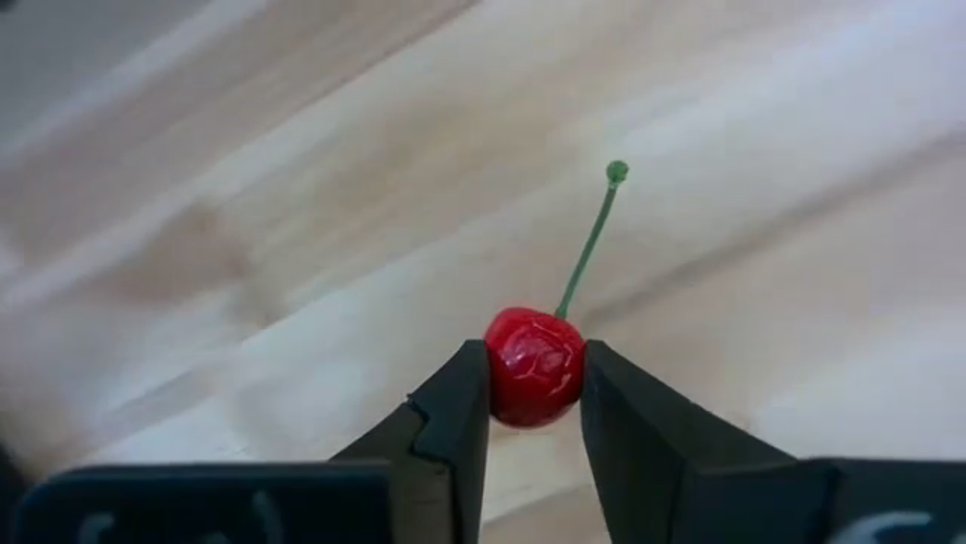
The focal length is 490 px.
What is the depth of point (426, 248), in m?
0.128
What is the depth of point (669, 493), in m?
0.063
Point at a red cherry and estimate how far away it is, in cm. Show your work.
Position in the image: (532, 364)
Opposite edges: (535, 310), (535, 426)
Span in pixels = 426 − 310 = 116 px
Actual span ≈ 2.5 cm
Distance from the camera = focal length × actual span / span in pixels = 490 × 2.5 / 116 = 10.6 cm
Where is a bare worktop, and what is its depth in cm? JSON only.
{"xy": [302, 227], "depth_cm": 12.8}
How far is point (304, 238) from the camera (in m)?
0.128
